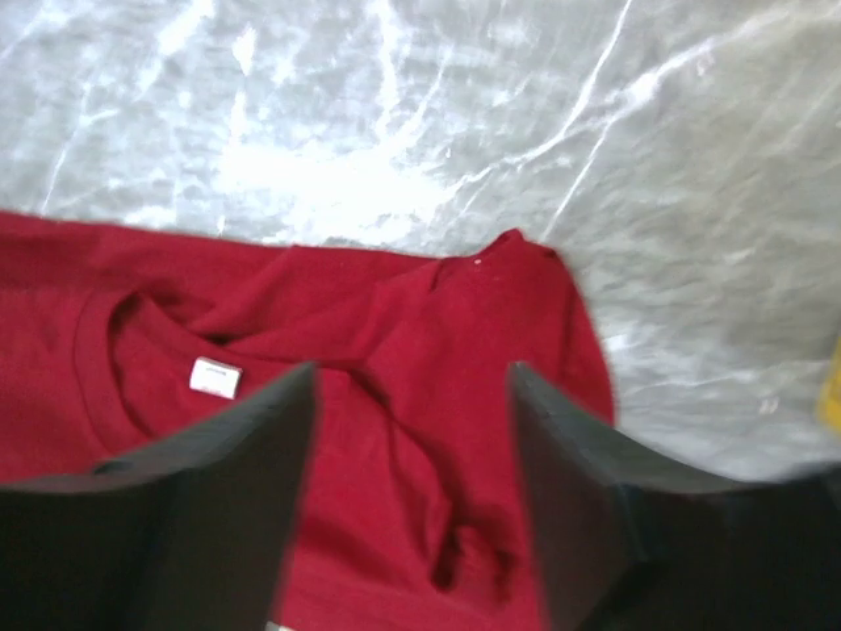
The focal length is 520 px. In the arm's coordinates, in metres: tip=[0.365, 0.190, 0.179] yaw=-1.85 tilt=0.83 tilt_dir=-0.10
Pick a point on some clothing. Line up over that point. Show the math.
Clothing: pixel (413, 542)
Going straight down, the gripper lands at: (477, 329)
Offset right in the image ≈ -0.037 m
Offset up in the image ≈ -0.126 m
Image right, in the arm's axes = (cos(yaw), sin(yaw)) = (cos(-1.85), sin(-1.85)) = (-0.276, -0.961)
Image up, in the arm's axes = (-sin(yaw), cos(yaw)) = (0.961, -0.276)
Move = offset right × image right + offset up × image up = -0.037 × (-0.276, -0.961) + (-0.126) × (0.961, -0.276) = (-0.111, 0.070) m
New position = tip + move = (0.365, 0.190) + (-0.111, 0.070) = (0.254, 0.260) m
Length of the move = √((-0.111)² + 0.070²) = 0.131 m
Lined up before moving (within 0.02 m)? 0.131 ≥ 0.02, so no
